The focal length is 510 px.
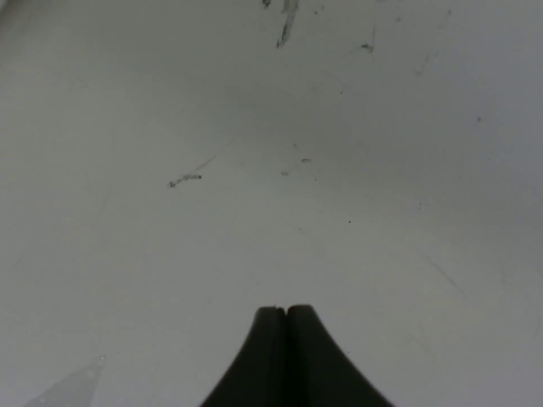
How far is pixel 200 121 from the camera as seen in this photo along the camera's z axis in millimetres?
268

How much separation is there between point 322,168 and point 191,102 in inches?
3.05

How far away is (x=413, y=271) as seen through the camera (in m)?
0.28

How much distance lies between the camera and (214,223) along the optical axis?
0.27 meters

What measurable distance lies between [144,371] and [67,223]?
8.3cm

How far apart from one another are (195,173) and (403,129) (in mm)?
117

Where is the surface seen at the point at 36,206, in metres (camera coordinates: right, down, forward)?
(-0.115, 0.001, 0.249)

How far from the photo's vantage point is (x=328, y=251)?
0.904 feet

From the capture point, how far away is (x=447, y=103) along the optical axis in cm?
29.4

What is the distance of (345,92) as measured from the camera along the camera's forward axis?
284 millimetres

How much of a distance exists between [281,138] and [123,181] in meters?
0.09

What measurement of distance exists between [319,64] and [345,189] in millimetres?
70

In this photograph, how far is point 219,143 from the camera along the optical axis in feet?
0.88

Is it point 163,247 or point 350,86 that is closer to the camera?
point 163,247

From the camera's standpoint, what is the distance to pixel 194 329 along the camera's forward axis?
0.849 ft

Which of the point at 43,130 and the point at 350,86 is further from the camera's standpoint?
the point at 350,86

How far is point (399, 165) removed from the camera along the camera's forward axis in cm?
28.6

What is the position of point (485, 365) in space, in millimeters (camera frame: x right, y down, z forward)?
(119, 90, 287)

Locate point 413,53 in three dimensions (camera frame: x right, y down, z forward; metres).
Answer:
(0.079, -0.084, 0.292)

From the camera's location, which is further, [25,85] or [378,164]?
[378,164]

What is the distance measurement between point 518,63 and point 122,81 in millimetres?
224
